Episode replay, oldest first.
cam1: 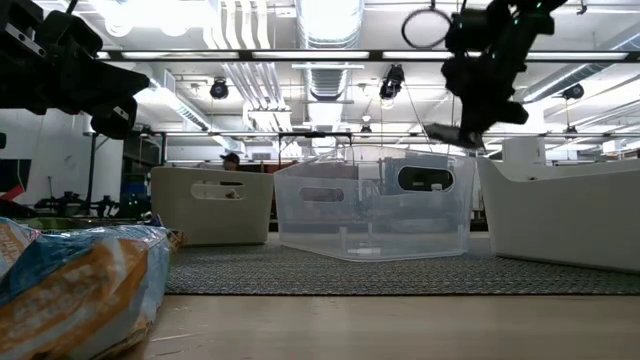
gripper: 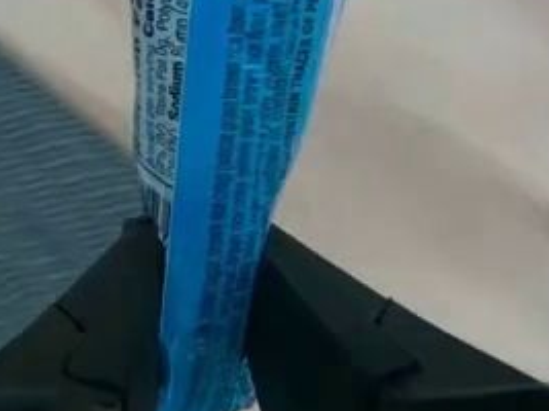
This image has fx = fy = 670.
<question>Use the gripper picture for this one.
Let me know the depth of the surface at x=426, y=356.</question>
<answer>Roughly 0.070 metres</answer>
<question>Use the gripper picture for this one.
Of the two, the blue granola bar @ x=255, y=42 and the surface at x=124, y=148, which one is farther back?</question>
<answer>The surface at x=124, y=148</answer>
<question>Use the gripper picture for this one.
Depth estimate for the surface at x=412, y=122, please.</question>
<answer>Roughly 0.260 metres</answer>
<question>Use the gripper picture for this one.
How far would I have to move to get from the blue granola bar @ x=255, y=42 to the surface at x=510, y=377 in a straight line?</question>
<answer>Roughly 0.042 metres</answer>
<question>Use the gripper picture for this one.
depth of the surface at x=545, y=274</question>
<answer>Roughly 0.260 metres</answer>
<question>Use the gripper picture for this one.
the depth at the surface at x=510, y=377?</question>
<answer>Roughly 0.069 metres</answer>
